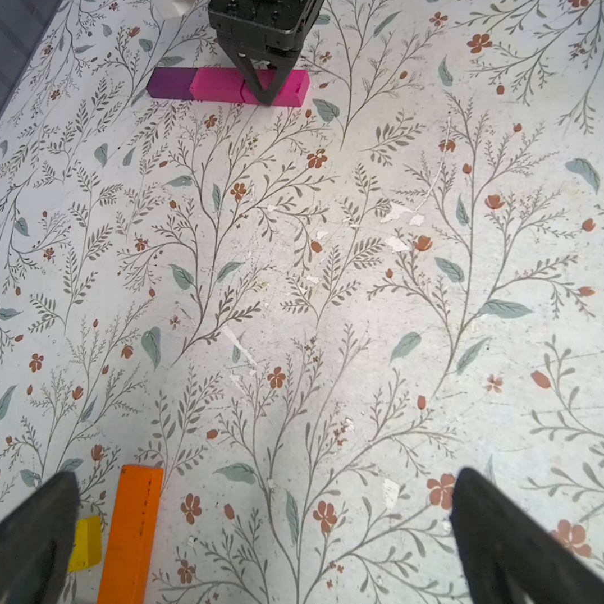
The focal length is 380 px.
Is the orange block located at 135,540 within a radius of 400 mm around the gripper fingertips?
yes
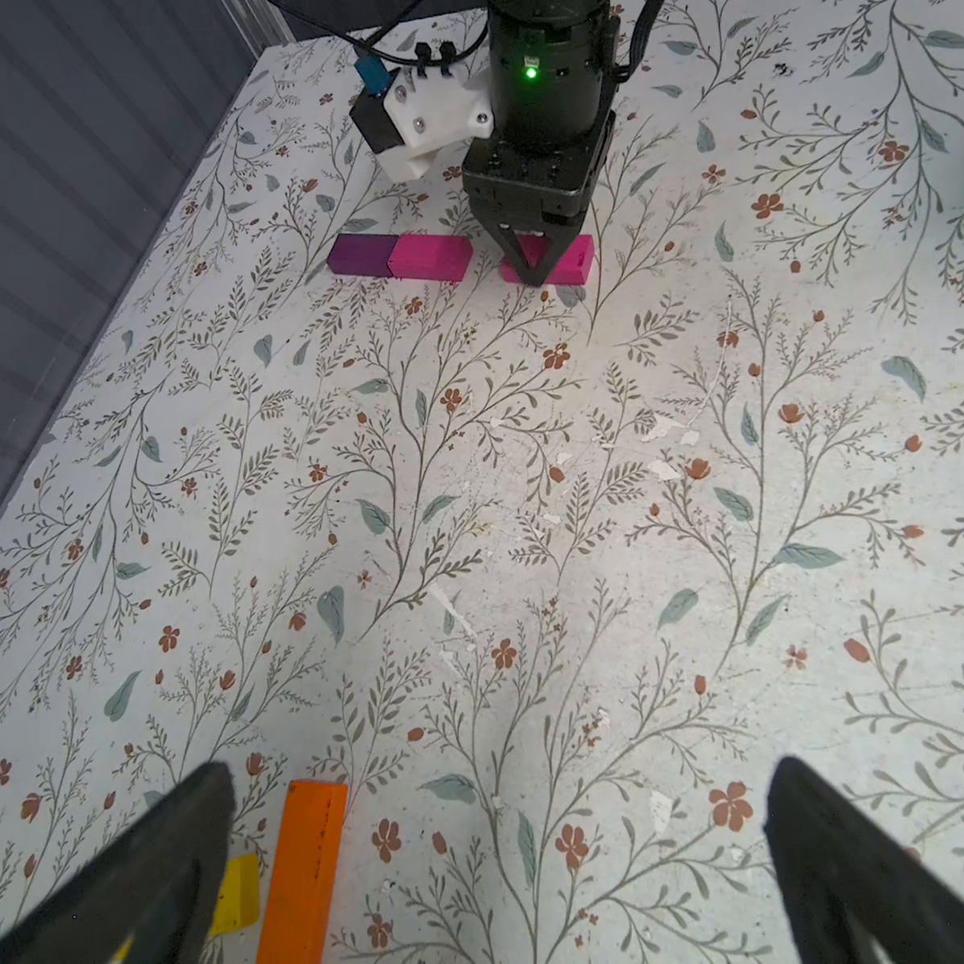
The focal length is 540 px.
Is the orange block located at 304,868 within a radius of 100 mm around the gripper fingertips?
no
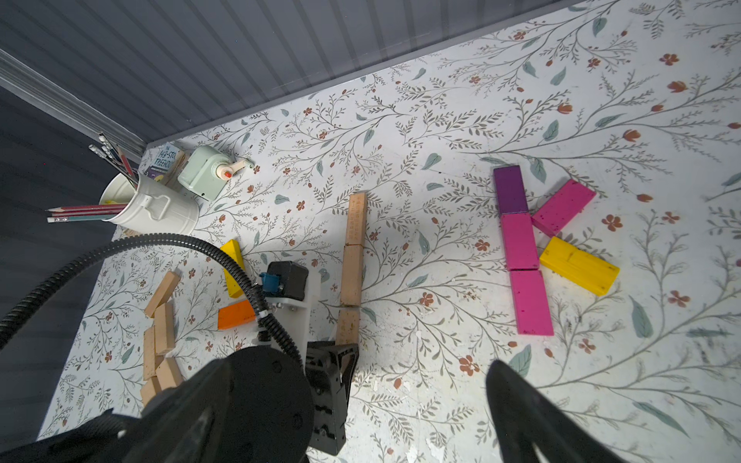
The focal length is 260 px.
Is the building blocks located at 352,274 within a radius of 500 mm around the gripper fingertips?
yes
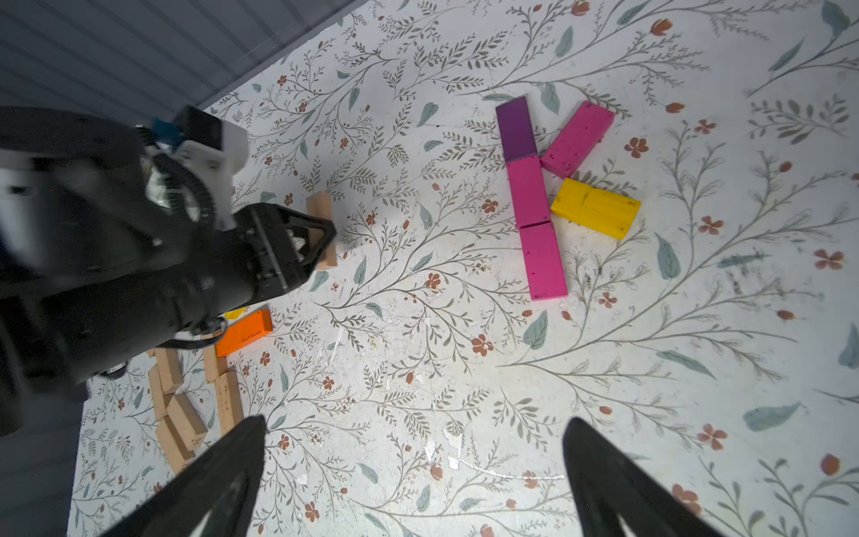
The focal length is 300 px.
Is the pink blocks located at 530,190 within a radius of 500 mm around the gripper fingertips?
yes
